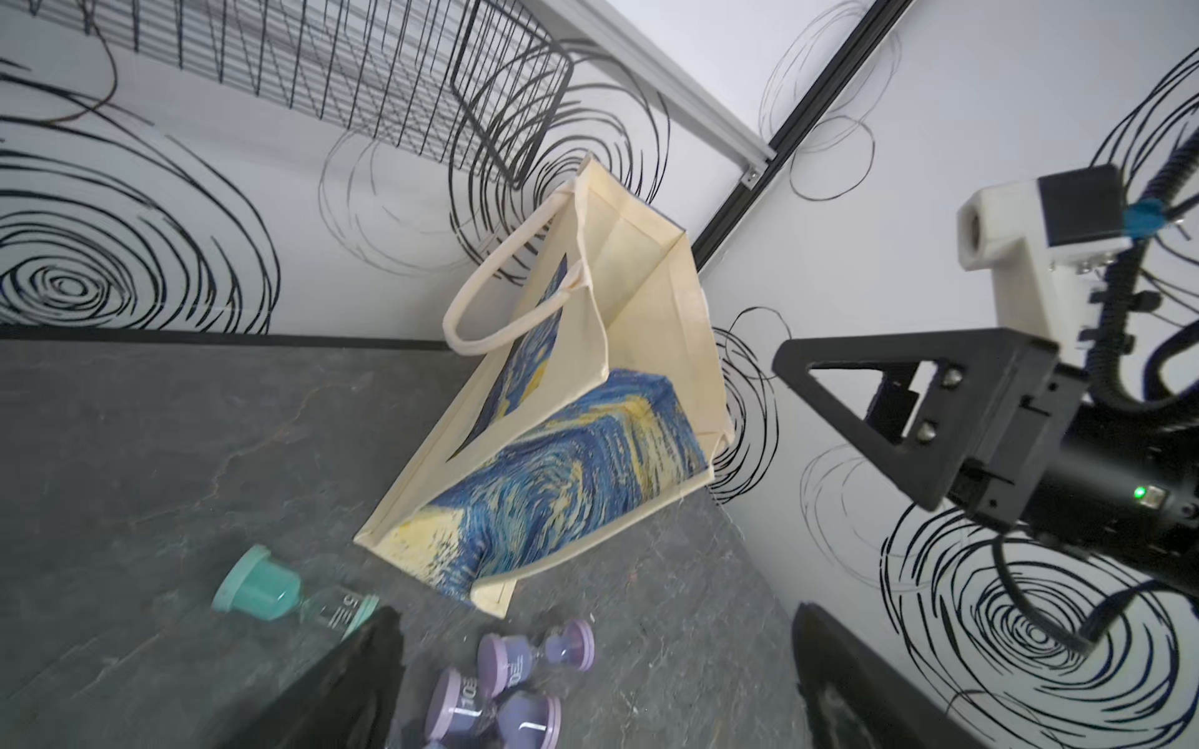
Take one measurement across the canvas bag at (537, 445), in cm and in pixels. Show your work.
Physical span: about 42.0 cm
Edges: (428, 583), (691, 253)
Span in pixels = sqrt((691 - 428)^2 + (583 - 253)^2) = 422 px
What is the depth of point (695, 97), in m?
0.516
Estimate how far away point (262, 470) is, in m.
0.381
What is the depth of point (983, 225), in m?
0.194
